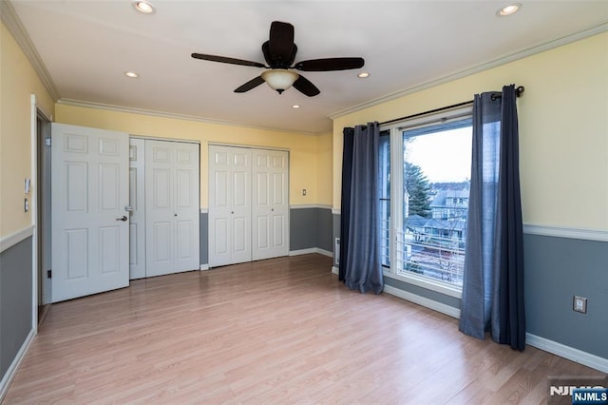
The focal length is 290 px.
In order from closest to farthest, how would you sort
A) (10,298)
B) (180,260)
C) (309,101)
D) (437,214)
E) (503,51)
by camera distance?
(10,298)
(503,51)
(437,214)
(309,101)
(180,260)

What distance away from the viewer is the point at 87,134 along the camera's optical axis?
3598 mm

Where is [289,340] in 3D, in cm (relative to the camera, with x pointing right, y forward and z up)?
(-13, 256, -124)

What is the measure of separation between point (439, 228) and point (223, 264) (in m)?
3.58

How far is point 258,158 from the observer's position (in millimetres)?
5426

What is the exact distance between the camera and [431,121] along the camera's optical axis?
3.24m

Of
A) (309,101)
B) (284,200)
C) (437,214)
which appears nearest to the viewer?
(437,214)

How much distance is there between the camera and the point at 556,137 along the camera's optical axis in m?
2.35

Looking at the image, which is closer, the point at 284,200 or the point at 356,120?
the point at 356,120

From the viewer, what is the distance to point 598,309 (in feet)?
7.09

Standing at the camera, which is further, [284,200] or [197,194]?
[284,200]

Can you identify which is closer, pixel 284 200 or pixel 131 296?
pixel 131 296

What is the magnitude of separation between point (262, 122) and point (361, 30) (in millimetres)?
3099

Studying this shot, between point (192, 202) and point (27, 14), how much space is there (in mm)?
3064

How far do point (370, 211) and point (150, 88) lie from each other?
10.1ft

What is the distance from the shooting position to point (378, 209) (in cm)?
373

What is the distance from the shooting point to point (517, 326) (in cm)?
240

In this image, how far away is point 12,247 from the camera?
2.14m

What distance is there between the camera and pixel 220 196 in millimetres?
5039

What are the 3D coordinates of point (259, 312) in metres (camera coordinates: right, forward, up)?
(-0.49, 3.17, -1.21)

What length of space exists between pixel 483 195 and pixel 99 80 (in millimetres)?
4140

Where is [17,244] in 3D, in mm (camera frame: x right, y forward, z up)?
(-2242, 2244, -331)

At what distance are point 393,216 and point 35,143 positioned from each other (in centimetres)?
382
